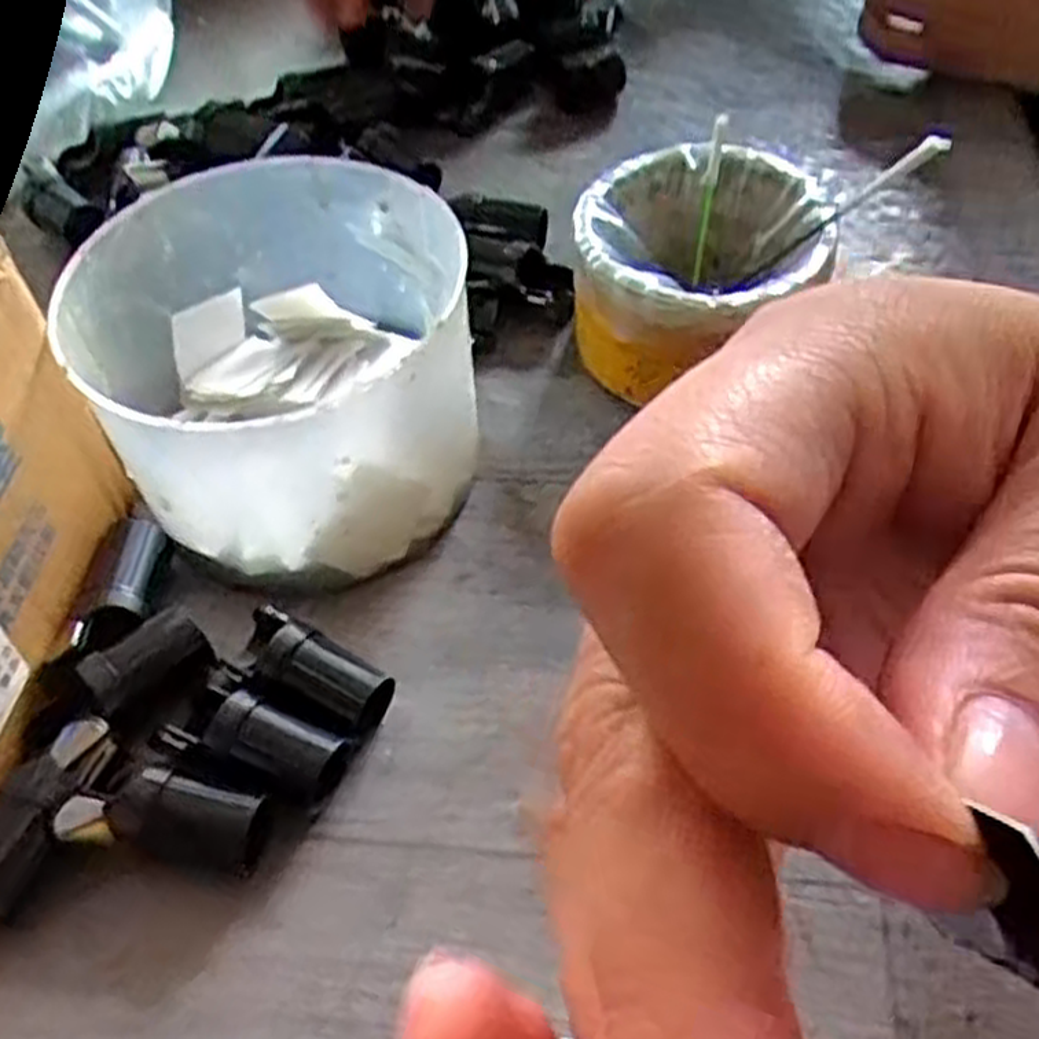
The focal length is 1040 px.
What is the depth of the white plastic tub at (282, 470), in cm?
32.4
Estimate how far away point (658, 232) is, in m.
0.338
